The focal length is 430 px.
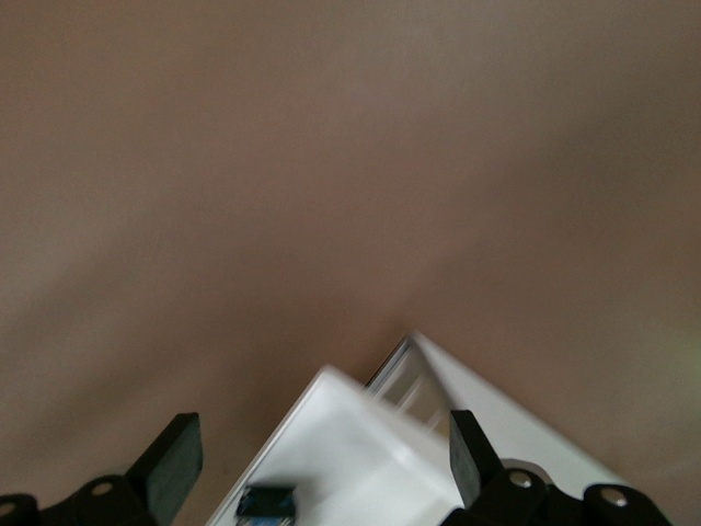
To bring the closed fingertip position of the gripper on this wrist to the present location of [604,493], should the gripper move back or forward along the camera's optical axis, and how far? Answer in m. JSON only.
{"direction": "back", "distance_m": 0.068}

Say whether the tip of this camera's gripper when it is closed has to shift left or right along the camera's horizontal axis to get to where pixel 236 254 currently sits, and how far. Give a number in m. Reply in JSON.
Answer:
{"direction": "left", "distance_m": 0.115}

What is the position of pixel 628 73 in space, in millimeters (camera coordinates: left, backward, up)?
(-289, -441, 200)

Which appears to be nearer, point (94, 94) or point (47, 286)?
point (94, 94)

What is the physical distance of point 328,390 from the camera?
266mm

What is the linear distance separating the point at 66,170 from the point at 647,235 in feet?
2.08

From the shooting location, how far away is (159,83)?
421 mm

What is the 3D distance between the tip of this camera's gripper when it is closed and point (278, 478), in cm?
15.5

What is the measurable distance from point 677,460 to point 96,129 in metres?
0.78

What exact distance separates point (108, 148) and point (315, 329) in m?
0.29

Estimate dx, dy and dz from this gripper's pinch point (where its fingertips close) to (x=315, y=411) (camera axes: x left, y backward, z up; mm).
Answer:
(13, -108, -34)

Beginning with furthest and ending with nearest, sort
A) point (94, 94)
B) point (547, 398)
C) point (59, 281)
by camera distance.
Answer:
point (547, 398)
point (59, 281)
point (94, 94)

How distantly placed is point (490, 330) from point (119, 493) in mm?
443

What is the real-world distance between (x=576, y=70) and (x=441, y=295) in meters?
0.28

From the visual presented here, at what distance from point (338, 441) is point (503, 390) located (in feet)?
0.96

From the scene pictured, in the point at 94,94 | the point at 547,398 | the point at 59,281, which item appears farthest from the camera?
the point at 547,398

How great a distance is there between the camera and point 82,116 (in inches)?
16.57

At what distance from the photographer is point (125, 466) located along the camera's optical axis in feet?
1.62

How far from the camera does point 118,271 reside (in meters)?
0.45

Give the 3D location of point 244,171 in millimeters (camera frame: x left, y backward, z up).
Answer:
(113, -442, 97)

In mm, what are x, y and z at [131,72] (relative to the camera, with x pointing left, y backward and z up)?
(220, -417, 191)

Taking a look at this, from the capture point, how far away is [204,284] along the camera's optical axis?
0.46m

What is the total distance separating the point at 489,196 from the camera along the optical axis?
1.506 feet

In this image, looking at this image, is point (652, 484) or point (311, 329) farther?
point (652, 484)

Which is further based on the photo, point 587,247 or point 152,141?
point 587,247

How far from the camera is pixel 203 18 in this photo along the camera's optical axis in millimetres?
412

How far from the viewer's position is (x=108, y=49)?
0.41 metres
